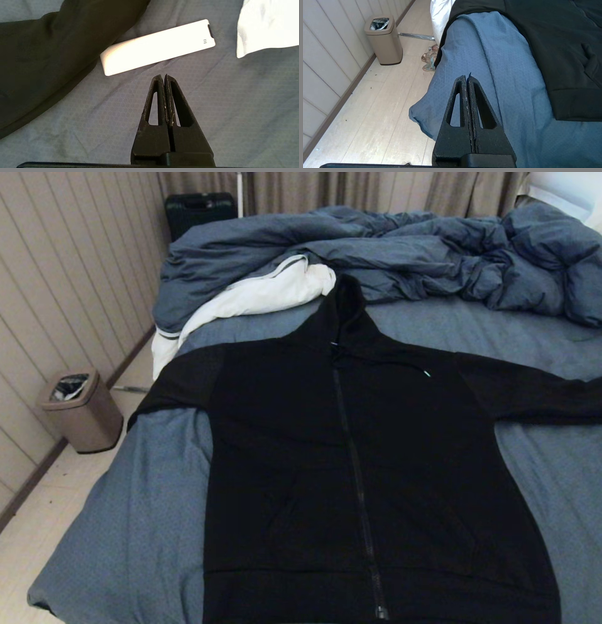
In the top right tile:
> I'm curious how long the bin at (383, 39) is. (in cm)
37.0 centimetres
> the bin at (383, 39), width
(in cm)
20.2 centimetres
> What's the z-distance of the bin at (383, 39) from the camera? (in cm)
104.2 centimetres
